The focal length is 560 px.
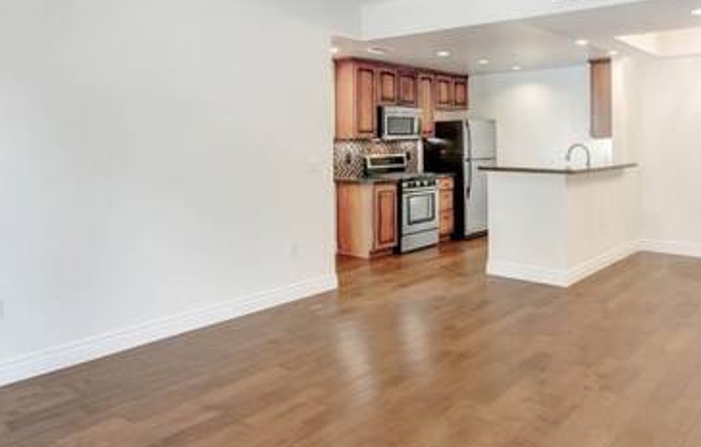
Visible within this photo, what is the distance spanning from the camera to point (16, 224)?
11.9 ft

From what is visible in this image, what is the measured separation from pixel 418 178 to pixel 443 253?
1008mm

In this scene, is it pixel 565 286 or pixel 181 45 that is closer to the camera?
pixel 181 45

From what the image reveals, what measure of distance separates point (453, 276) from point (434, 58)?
8.77 ft

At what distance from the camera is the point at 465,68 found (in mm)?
7405

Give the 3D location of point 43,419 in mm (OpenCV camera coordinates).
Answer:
(-1550, 989, 3216)

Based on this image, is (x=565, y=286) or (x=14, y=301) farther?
(x=565, y=286)

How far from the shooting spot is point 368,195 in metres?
6.70

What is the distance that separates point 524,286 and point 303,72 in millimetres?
2876

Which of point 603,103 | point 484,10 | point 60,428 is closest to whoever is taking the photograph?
point 60,428

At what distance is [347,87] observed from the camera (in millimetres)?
6630

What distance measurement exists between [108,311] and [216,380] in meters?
1.03

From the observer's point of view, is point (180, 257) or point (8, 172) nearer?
point (8, 172)

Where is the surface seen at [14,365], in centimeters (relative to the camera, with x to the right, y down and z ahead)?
(-195, 82, 370)

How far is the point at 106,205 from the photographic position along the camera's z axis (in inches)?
156

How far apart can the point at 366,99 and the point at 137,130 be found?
3268 mm

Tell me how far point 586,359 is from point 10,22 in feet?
13.3

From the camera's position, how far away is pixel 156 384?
3.55 m

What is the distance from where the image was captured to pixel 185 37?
13.8ft

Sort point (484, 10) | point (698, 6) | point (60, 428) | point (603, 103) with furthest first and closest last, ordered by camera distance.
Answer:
point (603, 103), point (484, 10), point (698, 6), point (60, 428)

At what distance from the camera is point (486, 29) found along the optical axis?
4.71 metres

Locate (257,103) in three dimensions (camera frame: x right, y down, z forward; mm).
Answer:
(-748, -1012, 4698)

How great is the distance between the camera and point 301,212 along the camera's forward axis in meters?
5.14
